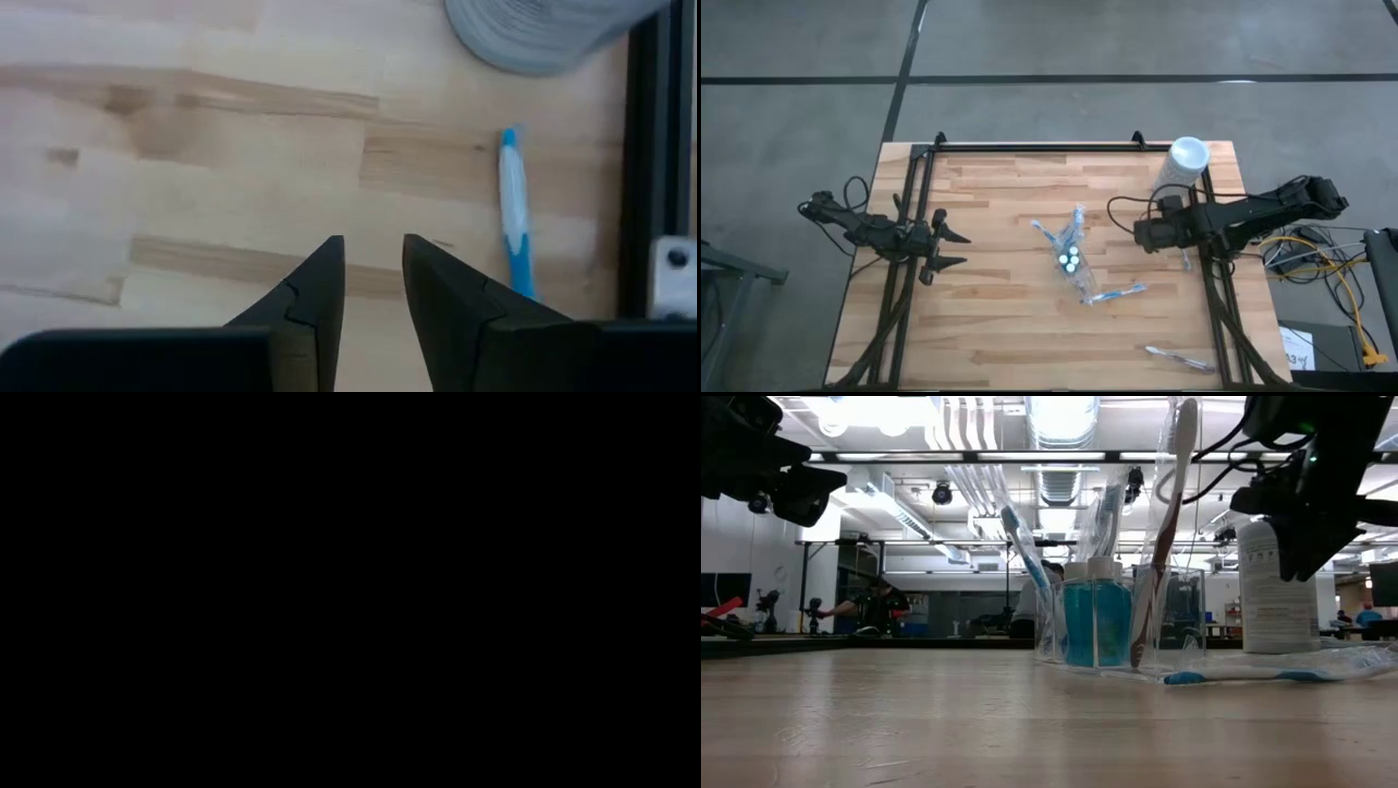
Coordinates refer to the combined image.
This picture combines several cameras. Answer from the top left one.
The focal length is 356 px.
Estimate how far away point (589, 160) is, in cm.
20.6
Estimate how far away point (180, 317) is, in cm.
20.3
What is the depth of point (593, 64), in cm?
21.3
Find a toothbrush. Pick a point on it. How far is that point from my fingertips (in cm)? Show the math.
Where the fingertips would meet: at (381, 253), depth ~ 10.9 cm
Toothbrush: at (514, 219), depth ~ 19.8 cm
Ahead = object depth - fingertip depth = 19.8 - 10.9 = 8.9 cm
Right of the fingertips ~ 8.3 cm
Down from the fingertips ~ -0.4 cm
Total distance = sqrt(ahead**2 + right**2 + down**2) = sqrt(8.9**2 + 8.3**2 + (-0.4)**2) = 12.2 cm
